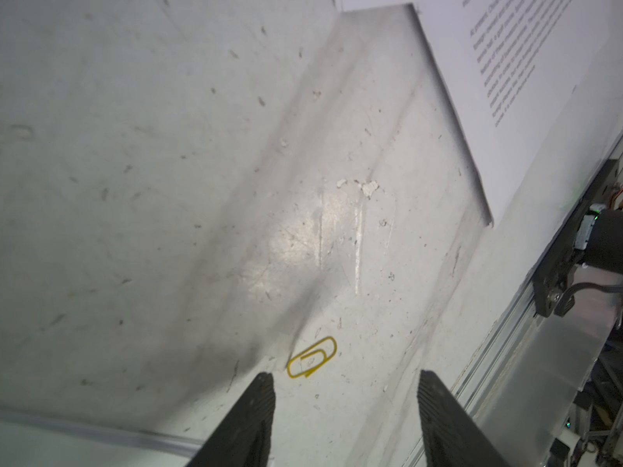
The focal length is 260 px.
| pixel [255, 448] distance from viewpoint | 8.3 centimeters |
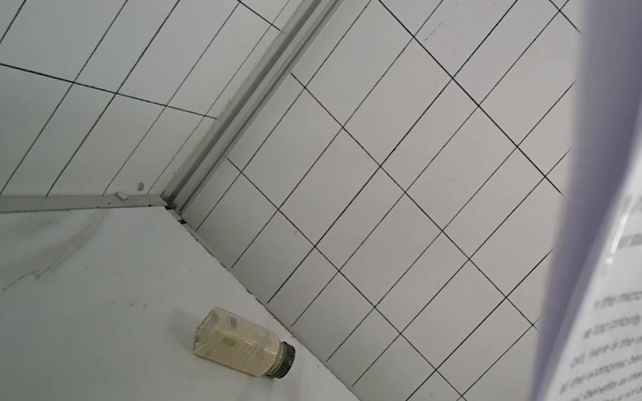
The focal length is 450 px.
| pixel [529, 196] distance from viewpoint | 60.8 centimeters |
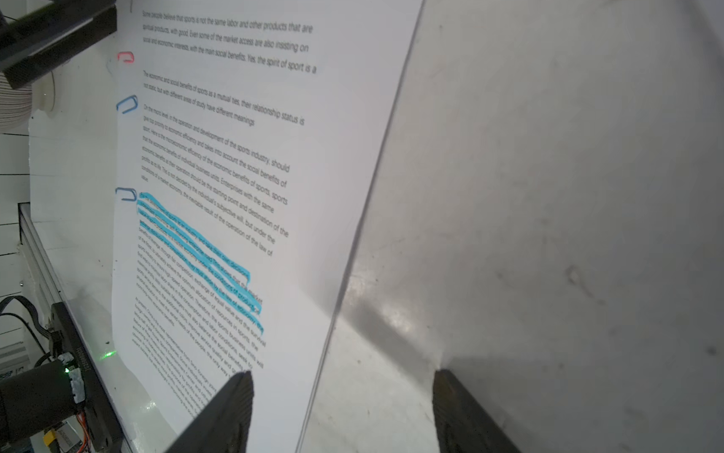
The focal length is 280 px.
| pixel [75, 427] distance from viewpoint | 31.2 centimeters |
